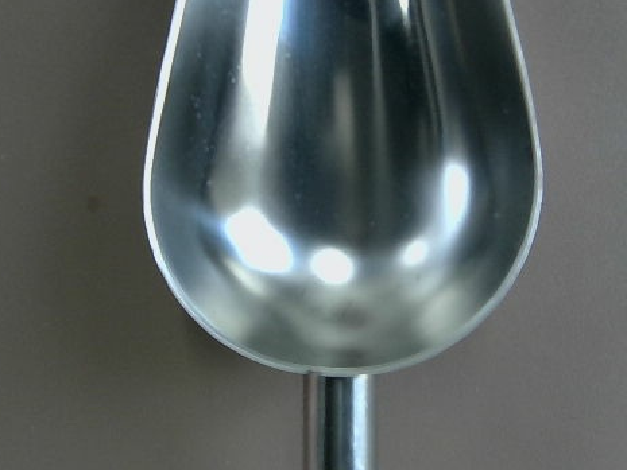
Relative to the camera, pixel <147, 393> sits at a depth of 21.1 centimeters.
The camera sees pixel <64, 278> at a depth of 21.2 centimeters.
In camera coordinates, pixel <228, 406> has a depth of 20.8 centimeters.
Given pixel <606, 142> and pixel <73, 427>, the farther one from the lens is pixel <73, 427>.
Relative to the camera, pixel <589, 195> sits at a depth of 18.6 centimeters.
Pixel <93, 322> lies at roughly 21.2 centimeters from the camera.
